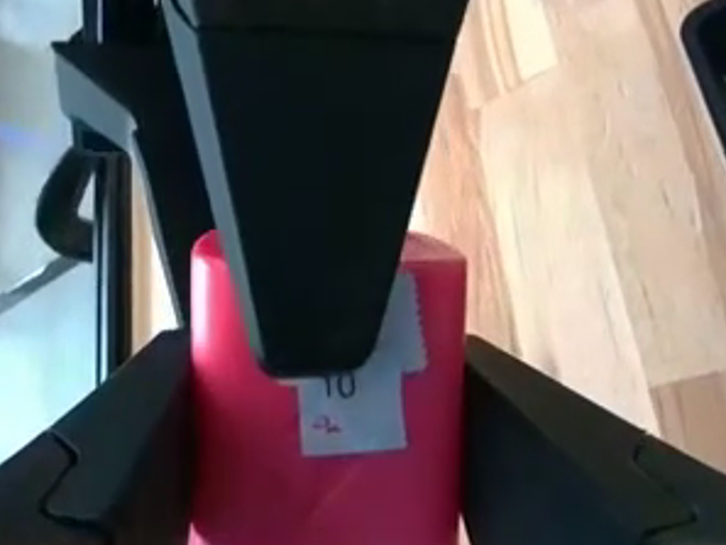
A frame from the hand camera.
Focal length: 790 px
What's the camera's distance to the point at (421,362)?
Looks like 9.3 centimeters.
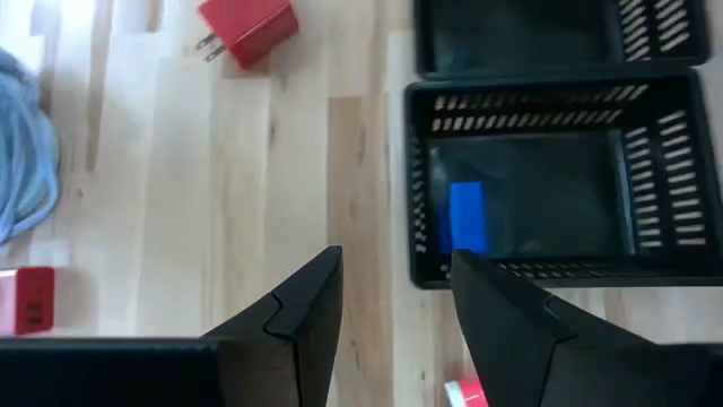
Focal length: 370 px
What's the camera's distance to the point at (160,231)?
Looks like 26.8 centimeters.
